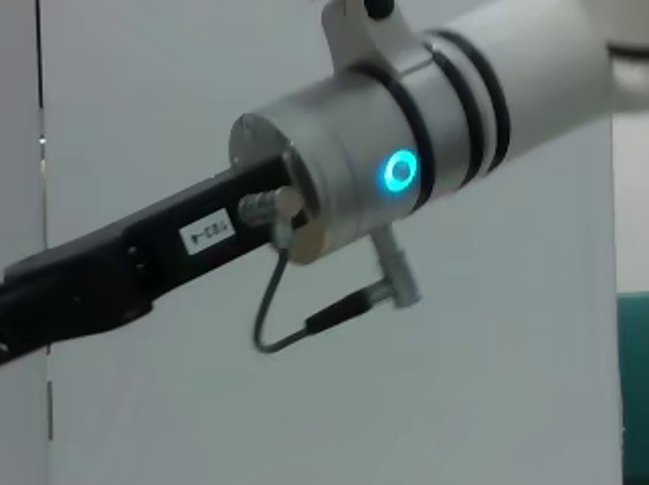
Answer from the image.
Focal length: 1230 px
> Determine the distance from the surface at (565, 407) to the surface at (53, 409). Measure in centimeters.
I'd say 36.3cm.
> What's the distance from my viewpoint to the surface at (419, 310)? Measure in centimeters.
About 83.7cm from the camera.
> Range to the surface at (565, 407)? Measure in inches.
Roughly 32.1in.
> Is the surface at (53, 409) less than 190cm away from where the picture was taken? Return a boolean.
true
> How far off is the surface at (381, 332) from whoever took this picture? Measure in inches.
That's 33.1in.
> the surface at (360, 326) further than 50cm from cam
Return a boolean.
true
